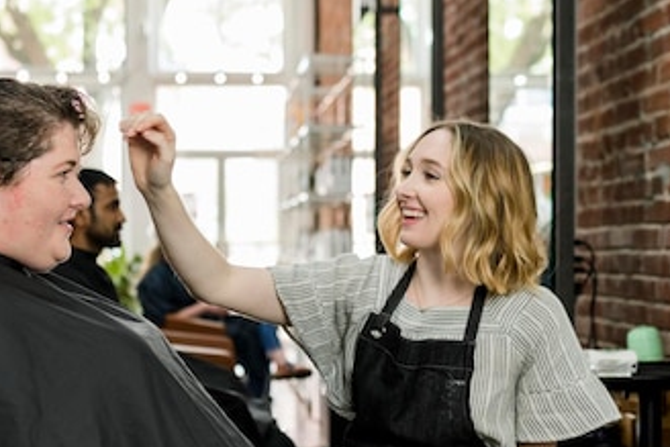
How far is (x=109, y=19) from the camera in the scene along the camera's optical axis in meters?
12.8

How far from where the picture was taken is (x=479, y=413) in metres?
1.82

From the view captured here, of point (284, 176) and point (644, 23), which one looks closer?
point (644, 23)

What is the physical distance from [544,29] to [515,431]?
222 centimetres

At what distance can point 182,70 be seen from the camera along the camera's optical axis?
12.8 metres

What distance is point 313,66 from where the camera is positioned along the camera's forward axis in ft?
29.6

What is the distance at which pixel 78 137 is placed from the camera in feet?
5.43

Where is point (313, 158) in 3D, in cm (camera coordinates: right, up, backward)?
(-15, 45, -947)

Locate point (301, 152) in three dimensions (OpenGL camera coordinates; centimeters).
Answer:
(-23, 49, -950)

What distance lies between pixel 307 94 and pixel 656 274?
6.05 meters

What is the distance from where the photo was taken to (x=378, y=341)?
75.5 inches

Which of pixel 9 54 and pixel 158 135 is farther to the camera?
pixel 9 54

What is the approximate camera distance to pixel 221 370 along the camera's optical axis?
11.2ft

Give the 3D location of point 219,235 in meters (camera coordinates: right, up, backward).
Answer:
(-1.07, -0.11, -12.72)

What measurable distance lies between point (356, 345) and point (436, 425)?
0.63 feet

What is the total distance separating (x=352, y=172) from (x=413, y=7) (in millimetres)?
2280

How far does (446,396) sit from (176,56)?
36.9ft

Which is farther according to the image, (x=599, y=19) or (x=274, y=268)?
(x=599, y=19)

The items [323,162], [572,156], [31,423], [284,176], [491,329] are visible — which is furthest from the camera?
[284,176]

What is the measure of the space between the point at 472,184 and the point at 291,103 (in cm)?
893

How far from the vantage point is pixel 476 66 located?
17.4 feet

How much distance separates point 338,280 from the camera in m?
2.03

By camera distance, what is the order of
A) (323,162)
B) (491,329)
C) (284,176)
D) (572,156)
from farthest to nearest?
(284,176), (323,162), (572,156), (491,329)
